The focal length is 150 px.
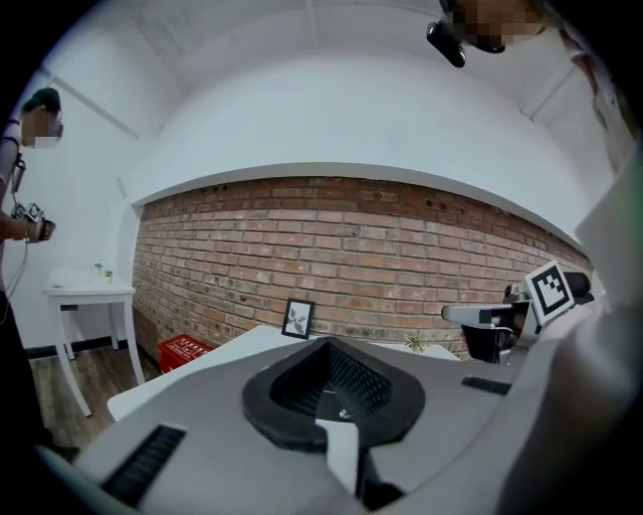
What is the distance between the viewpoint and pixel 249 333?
0.515 m

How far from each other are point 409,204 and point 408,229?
4.67 inches

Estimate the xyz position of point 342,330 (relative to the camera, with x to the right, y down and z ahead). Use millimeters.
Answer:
(74, 293, 583)

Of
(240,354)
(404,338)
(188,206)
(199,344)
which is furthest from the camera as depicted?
(188,206)

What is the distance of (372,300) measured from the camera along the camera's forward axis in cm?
58.1

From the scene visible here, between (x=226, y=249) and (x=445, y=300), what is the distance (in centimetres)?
105.2

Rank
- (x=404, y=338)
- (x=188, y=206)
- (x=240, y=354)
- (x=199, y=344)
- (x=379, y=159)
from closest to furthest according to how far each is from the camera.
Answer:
(x=240, y=354) → (x=379, y=159) → (x=404, y=338) → (x=199, y=344) → (x=188, y=206)

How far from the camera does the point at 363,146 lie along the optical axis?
508 millimetres

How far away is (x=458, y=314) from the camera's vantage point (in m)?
0.174

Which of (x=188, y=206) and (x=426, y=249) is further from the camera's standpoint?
(x=188, y=206)

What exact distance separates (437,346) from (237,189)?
1.231 metres

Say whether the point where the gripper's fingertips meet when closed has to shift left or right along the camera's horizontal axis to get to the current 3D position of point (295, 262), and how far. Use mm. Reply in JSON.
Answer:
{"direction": "left", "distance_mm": 128}

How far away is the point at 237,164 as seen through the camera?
577 millimetres

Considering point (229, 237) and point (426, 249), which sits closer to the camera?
point (426, 249)

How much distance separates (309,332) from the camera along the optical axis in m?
0.569

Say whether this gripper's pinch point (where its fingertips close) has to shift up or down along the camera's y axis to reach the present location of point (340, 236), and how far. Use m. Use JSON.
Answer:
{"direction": "up", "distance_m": 0.145}

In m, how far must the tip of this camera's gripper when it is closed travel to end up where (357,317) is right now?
0.521

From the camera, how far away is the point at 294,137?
0.553 metres

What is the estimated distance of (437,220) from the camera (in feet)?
1.889

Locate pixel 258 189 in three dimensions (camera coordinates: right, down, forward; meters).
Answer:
(-0.335, -0.355, 0.704)

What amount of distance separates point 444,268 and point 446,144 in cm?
55.9

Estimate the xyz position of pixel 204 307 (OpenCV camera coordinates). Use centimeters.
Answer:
(-65.1, 26.5, 68.0)

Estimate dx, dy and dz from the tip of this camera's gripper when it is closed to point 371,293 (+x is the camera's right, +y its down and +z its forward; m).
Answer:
(0.181, 0.085, 0.474)

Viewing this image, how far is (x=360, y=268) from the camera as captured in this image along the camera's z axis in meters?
0.601

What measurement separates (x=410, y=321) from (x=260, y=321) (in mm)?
648

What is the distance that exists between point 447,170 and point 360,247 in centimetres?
49.0
